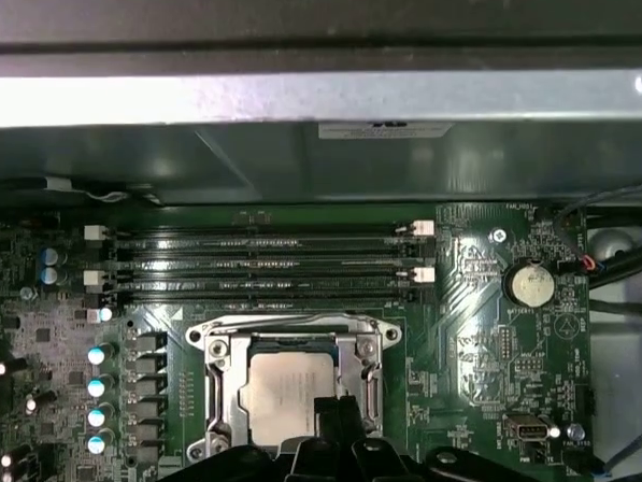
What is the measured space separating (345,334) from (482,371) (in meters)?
0.069

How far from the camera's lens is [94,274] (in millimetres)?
185

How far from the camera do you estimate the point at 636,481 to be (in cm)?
16.6

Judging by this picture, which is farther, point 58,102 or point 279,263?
point 279,263

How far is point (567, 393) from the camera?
0.205 meters

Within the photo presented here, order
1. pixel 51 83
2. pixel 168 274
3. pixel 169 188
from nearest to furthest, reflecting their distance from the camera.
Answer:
pixel 51 83 → pixel 169 188 → pixel 168 274

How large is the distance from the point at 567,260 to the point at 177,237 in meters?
0.188

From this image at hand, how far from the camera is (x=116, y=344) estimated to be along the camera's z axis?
0.663 ft

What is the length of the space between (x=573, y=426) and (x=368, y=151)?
177 millimetres

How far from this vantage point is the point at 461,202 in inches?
7.97

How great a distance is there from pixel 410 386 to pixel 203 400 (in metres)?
0.099

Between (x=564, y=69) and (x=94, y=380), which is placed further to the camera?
(x=94, y=380)

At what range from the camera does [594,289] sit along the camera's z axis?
222 mm

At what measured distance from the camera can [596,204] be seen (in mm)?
223

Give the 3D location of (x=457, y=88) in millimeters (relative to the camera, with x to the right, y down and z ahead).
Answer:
(18, -20, 57)

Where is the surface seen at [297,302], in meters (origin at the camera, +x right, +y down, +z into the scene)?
(-0.011, 0.029, 0.203)

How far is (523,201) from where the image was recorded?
0.204 meters

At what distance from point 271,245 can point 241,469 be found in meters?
0.118

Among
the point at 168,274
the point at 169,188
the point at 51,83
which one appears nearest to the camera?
the point at 51,83

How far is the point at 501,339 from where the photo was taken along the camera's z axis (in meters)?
0.205

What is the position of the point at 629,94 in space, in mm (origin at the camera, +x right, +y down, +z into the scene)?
(41, -20, 57)

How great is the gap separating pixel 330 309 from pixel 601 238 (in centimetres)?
14.7
